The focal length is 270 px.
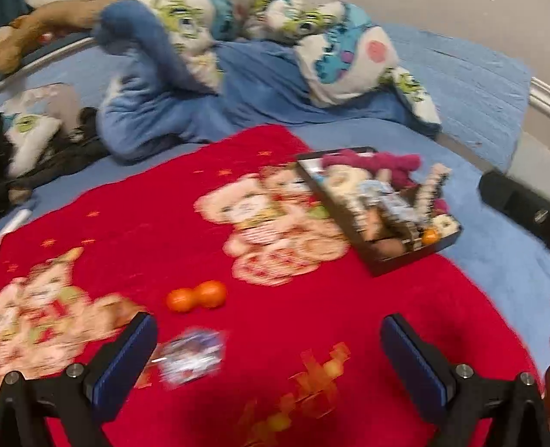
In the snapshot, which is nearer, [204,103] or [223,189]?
[223,189]

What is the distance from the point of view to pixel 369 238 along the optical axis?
38.1cm

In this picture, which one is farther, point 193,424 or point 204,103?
point 204,103

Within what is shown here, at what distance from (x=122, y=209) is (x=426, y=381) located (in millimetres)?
604

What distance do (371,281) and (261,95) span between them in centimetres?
68.6

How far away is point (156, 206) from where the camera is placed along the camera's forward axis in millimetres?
519

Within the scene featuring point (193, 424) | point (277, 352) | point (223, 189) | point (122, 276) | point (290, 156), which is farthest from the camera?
point (290, 156)

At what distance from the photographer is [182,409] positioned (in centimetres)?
23.1

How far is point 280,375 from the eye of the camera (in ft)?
0.868

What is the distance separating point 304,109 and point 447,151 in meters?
0.502

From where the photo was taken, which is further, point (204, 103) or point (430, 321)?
point (204, 103)

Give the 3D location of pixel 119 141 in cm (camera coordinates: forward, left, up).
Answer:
(65.1, 45.3, 24.5)

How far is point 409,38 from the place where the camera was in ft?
2.527

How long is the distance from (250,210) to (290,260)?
142 millimetres

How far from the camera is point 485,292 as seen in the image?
32.8cm

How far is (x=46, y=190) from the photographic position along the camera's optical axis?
2.116ft

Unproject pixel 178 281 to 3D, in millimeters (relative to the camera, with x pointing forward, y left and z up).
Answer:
(376, 147, -88)

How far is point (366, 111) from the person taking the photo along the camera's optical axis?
865mm

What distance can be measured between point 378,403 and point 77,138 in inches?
44.80

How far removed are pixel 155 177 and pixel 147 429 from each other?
54.9 cm

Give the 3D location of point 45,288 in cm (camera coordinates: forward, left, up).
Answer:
(34.8, 43.4, -11.8)

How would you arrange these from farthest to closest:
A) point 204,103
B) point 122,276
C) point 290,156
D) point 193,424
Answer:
point 204,103 > point 290,156 > point 122,276 > point 193,424

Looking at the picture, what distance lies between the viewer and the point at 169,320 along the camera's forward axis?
32.5cm
